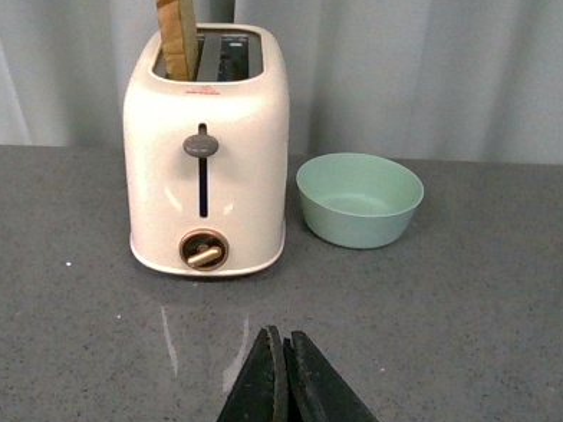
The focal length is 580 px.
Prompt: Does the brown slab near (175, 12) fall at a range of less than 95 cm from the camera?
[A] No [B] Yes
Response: B

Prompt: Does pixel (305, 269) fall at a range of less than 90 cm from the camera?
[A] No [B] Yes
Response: B

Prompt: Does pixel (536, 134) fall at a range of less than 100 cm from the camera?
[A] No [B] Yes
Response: B

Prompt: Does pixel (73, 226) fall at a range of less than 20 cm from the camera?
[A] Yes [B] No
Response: B

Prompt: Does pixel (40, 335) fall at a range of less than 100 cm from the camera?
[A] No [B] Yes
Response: B

